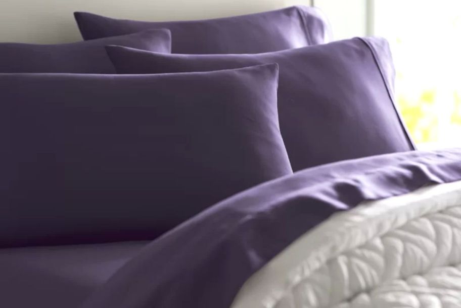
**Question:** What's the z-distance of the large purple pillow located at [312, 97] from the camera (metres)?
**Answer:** 2.49 meters

